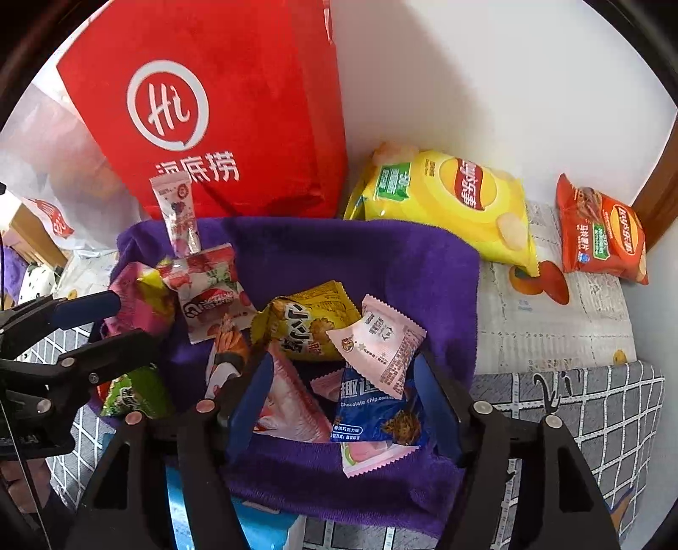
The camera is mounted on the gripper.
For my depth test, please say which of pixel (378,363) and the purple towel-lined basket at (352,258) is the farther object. purple towel-lined basket at (352,258)
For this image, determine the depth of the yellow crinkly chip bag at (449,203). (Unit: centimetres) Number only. 20.5
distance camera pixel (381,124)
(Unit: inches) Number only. 9.2
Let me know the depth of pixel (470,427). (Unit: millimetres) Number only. 67
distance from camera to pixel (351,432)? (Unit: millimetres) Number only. 124
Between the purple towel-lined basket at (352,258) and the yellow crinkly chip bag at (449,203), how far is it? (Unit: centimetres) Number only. 9.8
